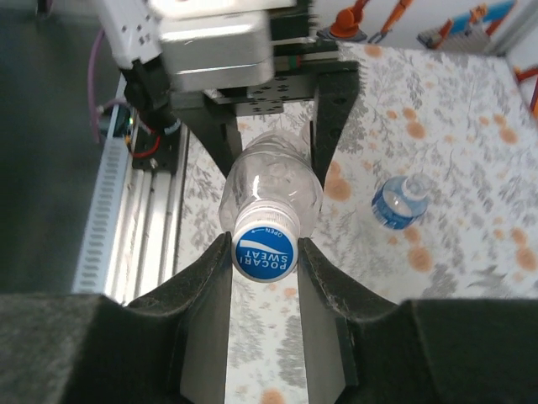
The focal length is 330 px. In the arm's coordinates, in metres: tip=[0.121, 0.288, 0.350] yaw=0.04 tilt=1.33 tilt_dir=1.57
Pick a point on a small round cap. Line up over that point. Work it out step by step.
Small round cap: at (265, 251)
Where the gripper would land: (266, 243)
Error right in the image ≈ -0.002 m
Error up in the image ≈ -0.006 m
Image right, in the arm's axes = (cos(yaw), sin(yaw)) = (cos(0.04), sin(0.04)) = (0.999, 0.040)
Image up, in the arm's axes = (-sin(yaw), cos(yaw)) = (-0.040, 0.999)
Move = error right × image right + error up × image up = -0.002 × (0.999, 0.040) + (-0.006) × (-0.040, 0.999) = (-0.002, -0.006) m
Target = tip + move = (0.121, 0.288) + (-0.002, -0.006) = (0.119, 0.282) m
Distance to move = √((-0.002)² + (-0.006)²) = 0.006 m
Already lined up (within 0.02 m)? 0.006 < 0.02, so yes
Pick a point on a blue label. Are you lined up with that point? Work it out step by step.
Blue label: at (399, 202)
Where the gripper would land: (266, 243)
Error right in the image ≈ 0.207 m
Error up in the image ≈ 0.138 m
Image right, in the arm's axes = (cos(yaw), sin(yaw)) = (cos(0.04), sin(0.04)) = (0.999, 0.040)
Image up, in the arm's axes = (-sin(yaw), cos(yaw)) = (-0.040, 0.999)
Move = error right × image right + error up × image up = 0.207 × (0.999, 0.040) + 0.138 × (-0.040, 0.999) = (0.201, 0.146) m
Target = tip + move = (0.121, 0.288) + (0.201, 0.146) = (0.322, 0.434) m
Distance to move = √(0.201² + 0.146²) = 0.248 m
Lined up (within 0.02 m)? 0.248 ≥ 0.02, so no
